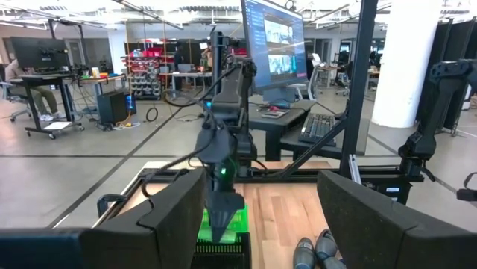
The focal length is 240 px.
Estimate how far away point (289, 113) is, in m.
1.215
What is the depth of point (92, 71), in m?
3.987
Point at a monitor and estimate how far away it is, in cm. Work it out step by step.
Location: (40, 52)
Endpoints: (39, 67), (40, 38)
Size in the image = sqrt((40 - 39)^2 + (67 - 38)^2) = 29 px
Real size ≈ 41.9 cm
Depth = focal length * real size / size in the image = 240 * 41.9 / 29 = 346.8 cm
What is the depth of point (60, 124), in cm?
366.8
